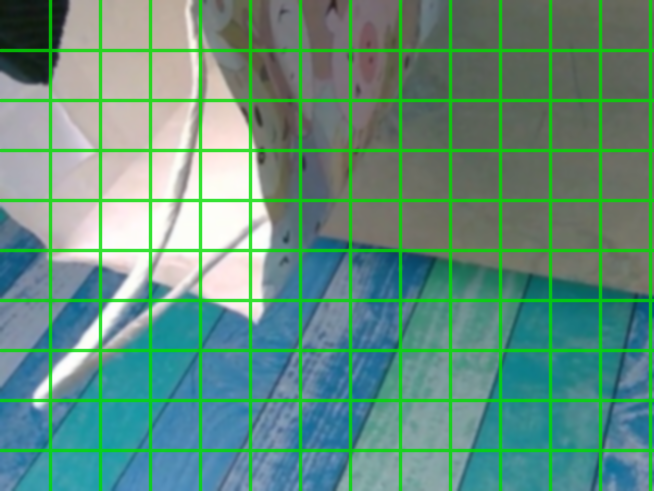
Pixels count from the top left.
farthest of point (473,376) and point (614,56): point (473,376)
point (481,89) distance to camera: 18.3 in
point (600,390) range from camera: 20.4 in
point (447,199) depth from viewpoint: 22.2 in
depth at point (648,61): 15.5 in
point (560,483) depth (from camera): 18.9 in
